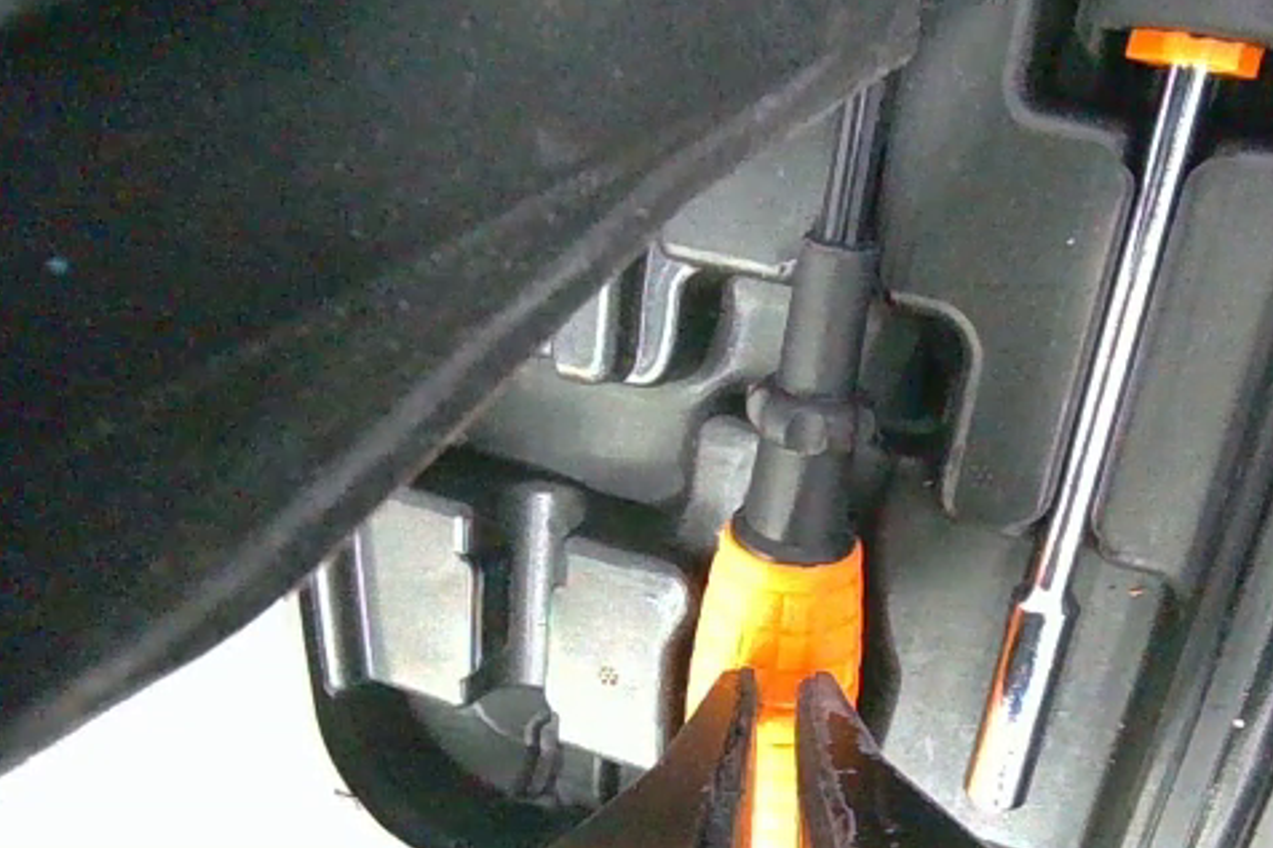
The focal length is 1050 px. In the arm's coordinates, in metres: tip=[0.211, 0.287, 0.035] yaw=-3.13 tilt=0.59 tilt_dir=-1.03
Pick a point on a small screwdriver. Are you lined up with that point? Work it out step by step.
Small screwdriver: pixel (776, 619)
Where the gripper would land: (796, 667)
Offset right in the picture: about 0.000 m
Offset up in the picture: about 0.012 m
Picture right, in the arm's axes = (cos(yaw), sin(yaw)) = (cos(-3.13), sin(-3.13)) = (-1.000, -0.012)
Picture up, in the arm's axes = (-sin(yaw), cos(yaw)) = (0.012, -1.000)
Move = offset right * picture right + offset up * picture up = 0.000 * (-1.000, -0.012) + 0.012 * (0.012, -1.000) = (0.000, -0.012) m
Goal = tip + move = (0.211, 0.287) + (0.000, -0.012) = (0.211, 0.275) m
Length of the move = sqrt(0.000^2 + (-0.012)^2) = 0.012 m
Lined up (within 0.02 m)? 0.012 < 0.02, so yes
